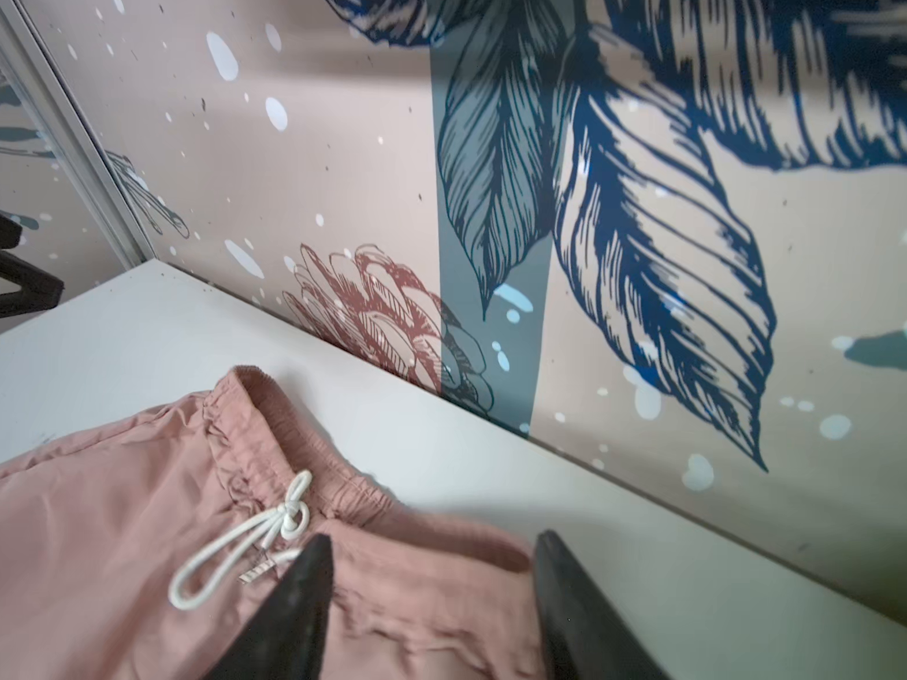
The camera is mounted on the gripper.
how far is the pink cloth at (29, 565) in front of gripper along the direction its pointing Something like 109 mm.
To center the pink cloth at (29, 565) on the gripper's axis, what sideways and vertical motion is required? You'd move 272 mm left and 166 mm down.
